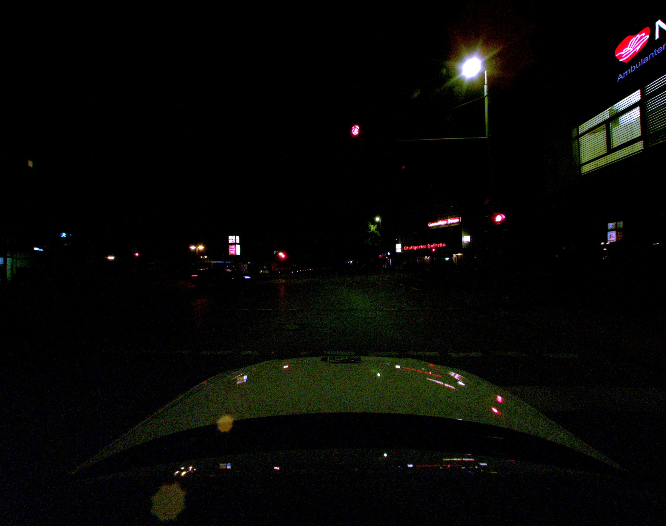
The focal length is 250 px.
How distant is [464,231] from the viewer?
33.0m

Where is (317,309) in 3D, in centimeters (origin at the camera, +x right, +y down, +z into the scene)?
(-67, 159, 845)

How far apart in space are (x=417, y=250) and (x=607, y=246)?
24815mm

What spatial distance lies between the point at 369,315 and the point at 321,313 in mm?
1499

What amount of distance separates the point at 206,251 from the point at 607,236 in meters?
34.5

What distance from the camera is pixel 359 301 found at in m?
9.78

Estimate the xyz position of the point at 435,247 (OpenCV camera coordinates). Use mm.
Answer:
(12016, -1700, 30537)

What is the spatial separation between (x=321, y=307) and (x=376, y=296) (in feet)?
12.3

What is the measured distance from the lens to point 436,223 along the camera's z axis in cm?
3557

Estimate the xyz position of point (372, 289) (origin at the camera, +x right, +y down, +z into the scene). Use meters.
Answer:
(2.06, 1.62, 14.77)

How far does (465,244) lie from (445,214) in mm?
5099

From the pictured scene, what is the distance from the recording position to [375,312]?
302 inches

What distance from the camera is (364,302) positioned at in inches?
371

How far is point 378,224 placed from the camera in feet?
132

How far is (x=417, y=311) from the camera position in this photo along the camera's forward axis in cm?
779

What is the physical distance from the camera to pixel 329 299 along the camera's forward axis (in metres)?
10.6

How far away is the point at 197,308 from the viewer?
9.19 m
